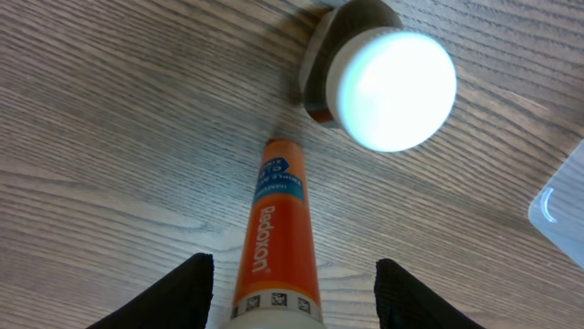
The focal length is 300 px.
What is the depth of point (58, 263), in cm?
23.2
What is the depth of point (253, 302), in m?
0.077
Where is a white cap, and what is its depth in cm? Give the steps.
Position in the image: (392, 72)
Edge pixels: (346, 131), (435, 42)
Size in the image = √((435 - 346)² + (131 - 42)²) = 126 px
Real size ≈ 2.8 cm
Depth = focal length × real size / size in the image = 300 × 2.8 / 126 = 6.7 cm
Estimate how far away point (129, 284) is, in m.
0.241
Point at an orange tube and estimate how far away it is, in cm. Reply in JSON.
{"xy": [276, 278], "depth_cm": 8.3}
